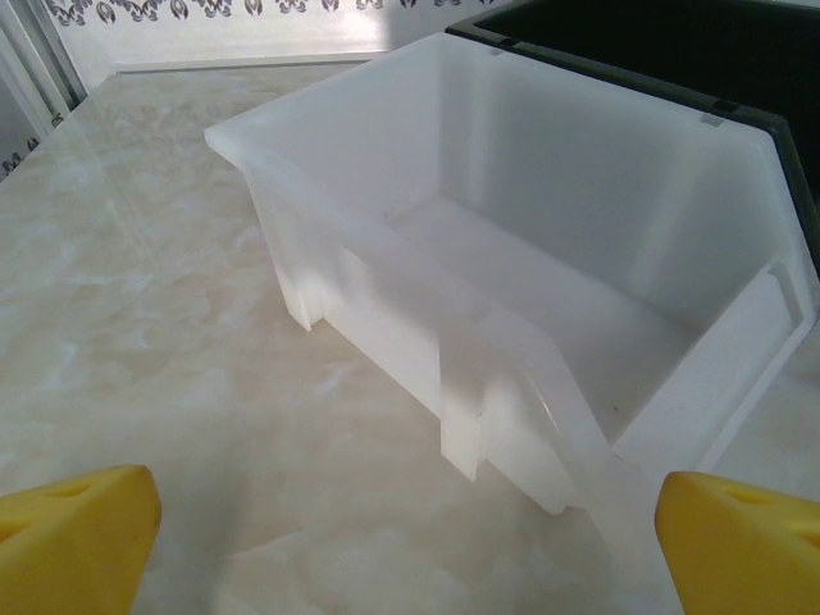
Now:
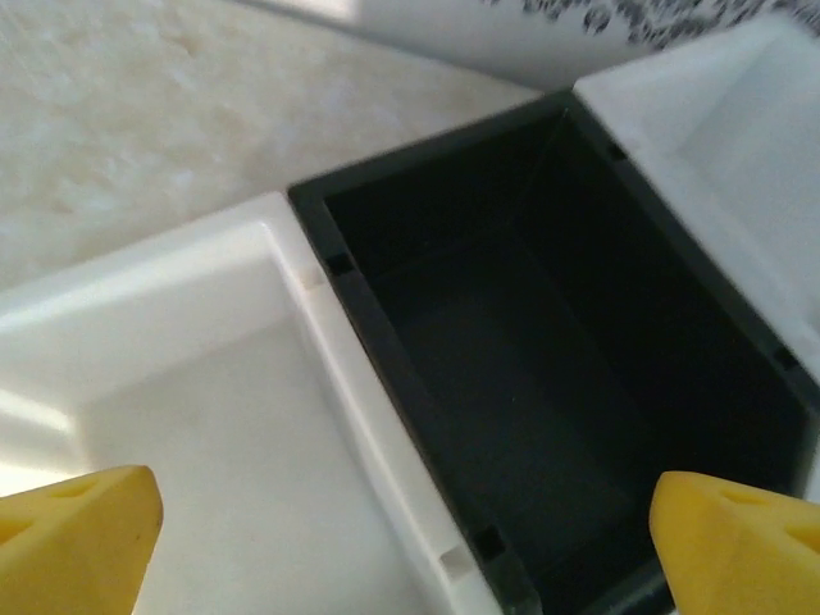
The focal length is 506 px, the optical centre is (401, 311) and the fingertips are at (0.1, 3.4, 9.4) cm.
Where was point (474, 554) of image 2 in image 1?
[718, 114]
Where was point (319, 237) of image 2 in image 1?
[484, 38]
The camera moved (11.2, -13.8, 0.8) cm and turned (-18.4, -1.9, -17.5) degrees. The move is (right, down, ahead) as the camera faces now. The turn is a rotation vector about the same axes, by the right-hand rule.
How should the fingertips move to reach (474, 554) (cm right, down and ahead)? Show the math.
In image 1: (718, 114)
Lens distortion: small
With the camera's turn undone = (718, 114) rotated by (18.4, 1.9, 17.5) degrees = (880, 27)
Disparity in y = 27 - 554 = -527 px
Pixels from centre = 27 - 311 = -284 px
Depth = (focal length · move down - pixels from centre · move ahead) / disparity = (506 · (-13.8) - (-284) · 0.8) / (-527) = (-6982.8 - (-227.2)) / (-527) = -6755.6 / (-527) = 12.8 cm
Right of the camera = (x - centre x) · depth / focal length = (474 - 401) · 12.8 / 506 = 1.8 cm
Down from the camera = (y - centre y) · depth / focal length = (554 - 311) · 12.8 / 506 = 6.1 cm
Offset = (right, down, depth) - fingertips = (1.8, 6.1, 12.8) - (0.1, 3.4, 9.4) = (1.7, 2.7, 3.4) cm
Between the fingers? no
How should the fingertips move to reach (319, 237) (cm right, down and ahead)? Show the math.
In image 1: (484, 38)
Lens distortion: small
With the camera's turn undone = (484, 38) rotated by (18.4, 1.9, 17.5) degrees = (656, -171)
Disparity in y = -171 - 237 = -408 px
Pixels from centre = -171 - 311 = -482 px
Depth = (focal length · move down - pixels from centre · move ahead) / disparity = (506 · (-13.8) - (-482) · 0.8) / (-408) = (-6982.8 - (-385.6)) / (-408) = -6597.2 / (-408) = 16.2 cm
Right of the camera = (x - centre x) · depth / focal length = (319 - 401) · 16.2 / 506 = -2.6 cm
Down from the camera = (y - centre y) · depth / focal length = (237 - 311) · 16.2 / 506 = -2.4 cm
Offset = (right, down, depth) - fingertips = (-2.6, -2.4, 16.2) - (0.1, 3.4, 9.4) = (-2.7, -5.8, 6.8) cm
Between the fingers? no
